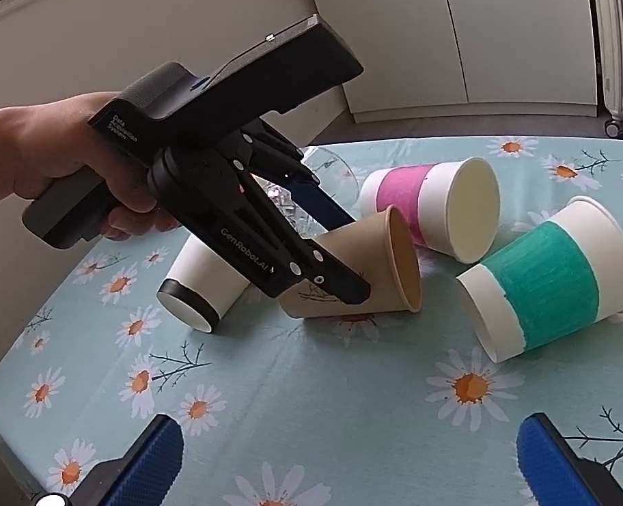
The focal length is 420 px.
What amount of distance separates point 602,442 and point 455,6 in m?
1.509

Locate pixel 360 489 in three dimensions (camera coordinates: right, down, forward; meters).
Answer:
(0.024, 0.122, 0.193)

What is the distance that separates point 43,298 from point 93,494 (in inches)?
33.16

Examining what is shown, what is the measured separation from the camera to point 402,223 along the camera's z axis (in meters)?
0.274

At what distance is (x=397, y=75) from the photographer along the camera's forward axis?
154.5 cm

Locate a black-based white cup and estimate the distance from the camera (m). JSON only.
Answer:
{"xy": [202, 289], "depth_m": 0.310}

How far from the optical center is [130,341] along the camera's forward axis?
36.7 cm

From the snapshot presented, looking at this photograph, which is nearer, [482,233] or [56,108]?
[56,108]

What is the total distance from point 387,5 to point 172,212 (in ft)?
4.995

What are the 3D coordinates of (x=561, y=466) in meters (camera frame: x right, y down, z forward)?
(0.057, 0.047, 0.074)

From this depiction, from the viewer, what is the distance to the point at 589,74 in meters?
1.159

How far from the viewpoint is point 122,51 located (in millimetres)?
861

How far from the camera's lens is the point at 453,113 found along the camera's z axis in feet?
5.071

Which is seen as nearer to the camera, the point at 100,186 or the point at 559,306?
the point at 559,306

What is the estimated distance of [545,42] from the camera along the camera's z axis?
1175 millimetres

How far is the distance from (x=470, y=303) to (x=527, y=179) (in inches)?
8.03

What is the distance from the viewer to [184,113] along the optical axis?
0.569 feet

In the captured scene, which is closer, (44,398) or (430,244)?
(430,244)
